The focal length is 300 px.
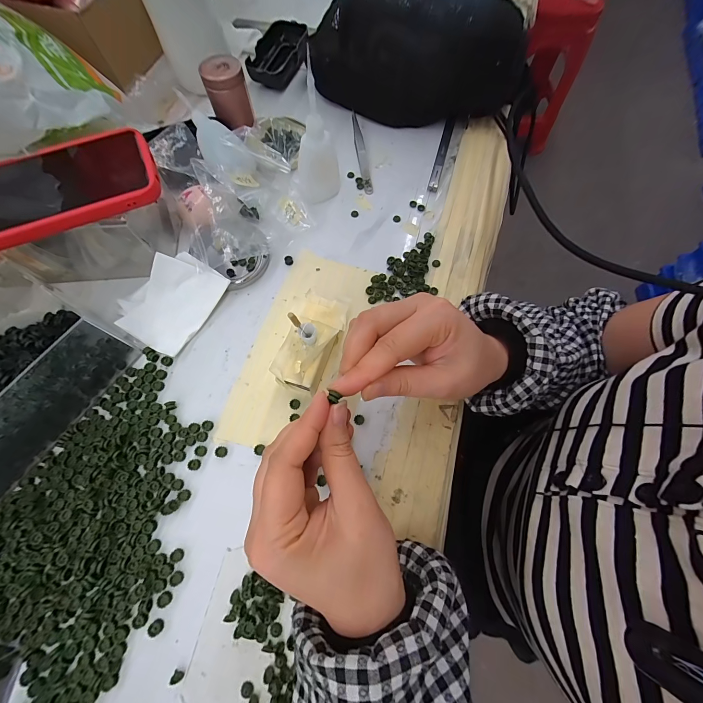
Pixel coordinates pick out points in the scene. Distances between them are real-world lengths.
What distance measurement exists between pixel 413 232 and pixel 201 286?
0.737ft

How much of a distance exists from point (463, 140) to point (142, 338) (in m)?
0.415

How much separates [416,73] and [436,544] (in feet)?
1.585

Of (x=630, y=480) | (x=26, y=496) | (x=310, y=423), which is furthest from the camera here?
(x=26, y=496)

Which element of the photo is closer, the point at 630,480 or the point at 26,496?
the point at 630,480

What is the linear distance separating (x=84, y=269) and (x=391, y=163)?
0.344 meters

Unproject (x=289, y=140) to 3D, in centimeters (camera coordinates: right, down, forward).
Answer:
(-7.2, -24.5, 35.0)

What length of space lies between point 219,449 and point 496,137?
1.527 ft

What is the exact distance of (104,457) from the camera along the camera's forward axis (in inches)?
9.35

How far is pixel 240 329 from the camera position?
0.287 m

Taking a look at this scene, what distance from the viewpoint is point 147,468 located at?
0.240 m

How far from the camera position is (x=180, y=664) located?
204mm

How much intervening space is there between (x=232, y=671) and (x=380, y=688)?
0.142 meters

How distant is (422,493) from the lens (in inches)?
9.48

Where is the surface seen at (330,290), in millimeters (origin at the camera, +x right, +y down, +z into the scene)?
(-21, -61, 304)

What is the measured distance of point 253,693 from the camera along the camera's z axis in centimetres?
20.0

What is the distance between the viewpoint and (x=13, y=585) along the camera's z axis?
21.2 centimetres

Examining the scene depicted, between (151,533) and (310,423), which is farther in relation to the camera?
(151,533)

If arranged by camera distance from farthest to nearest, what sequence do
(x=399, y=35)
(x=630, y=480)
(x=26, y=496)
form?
(x=399, y=35)
(x=26, y=496)
(x=630, y=480)

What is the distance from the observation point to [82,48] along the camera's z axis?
0.339 m

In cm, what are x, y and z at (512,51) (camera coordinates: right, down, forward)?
(17.9, -33.3, 33.4)

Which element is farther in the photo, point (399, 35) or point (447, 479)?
point (399, 35)

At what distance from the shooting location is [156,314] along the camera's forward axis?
0.279 m
